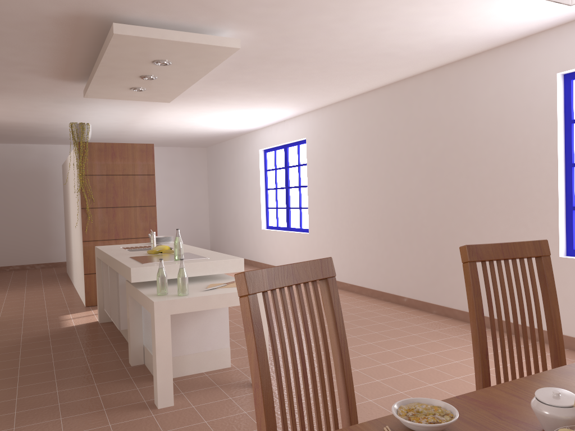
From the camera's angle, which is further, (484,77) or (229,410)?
(484,77)

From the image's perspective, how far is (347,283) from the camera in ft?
21.6

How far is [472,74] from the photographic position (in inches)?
181

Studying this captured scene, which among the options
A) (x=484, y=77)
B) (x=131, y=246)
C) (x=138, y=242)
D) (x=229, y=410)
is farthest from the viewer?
(x=138, y=242)

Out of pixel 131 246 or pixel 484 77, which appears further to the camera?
pixel 131 246

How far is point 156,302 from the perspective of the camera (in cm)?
296

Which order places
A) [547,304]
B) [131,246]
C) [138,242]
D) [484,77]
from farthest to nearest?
[138,242] → [131,246] → [484,77] → [547,304]

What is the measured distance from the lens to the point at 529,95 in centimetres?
408

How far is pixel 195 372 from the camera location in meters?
3.56

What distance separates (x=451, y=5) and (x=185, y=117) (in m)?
4.83

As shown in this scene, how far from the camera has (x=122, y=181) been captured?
20.4ft

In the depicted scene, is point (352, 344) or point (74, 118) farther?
point (74, 118)

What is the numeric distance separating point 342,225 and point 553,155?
10.1 feet

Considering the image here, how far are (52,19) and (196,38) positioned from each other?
3.16ft

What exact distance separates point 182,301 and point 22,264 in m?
8.30

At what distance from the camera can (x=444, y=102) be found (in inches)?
194

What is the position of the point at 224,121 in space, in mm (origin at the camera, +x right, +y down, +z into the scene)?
(-991, -1489, 7886)

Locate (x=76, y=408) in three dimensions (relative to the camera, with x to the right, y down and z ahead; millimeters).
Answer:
(-1277, 1172, 3016)

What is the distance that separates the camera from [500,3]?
3335mm

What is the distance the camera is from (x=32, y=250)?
9976 millimetres

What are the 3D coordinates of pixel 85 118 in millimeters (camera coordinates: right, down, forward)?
(-2914, -1406, 7188)

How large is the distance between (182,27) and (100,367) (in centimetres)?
260

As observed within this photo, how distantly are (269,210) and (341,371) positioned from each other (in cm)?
773
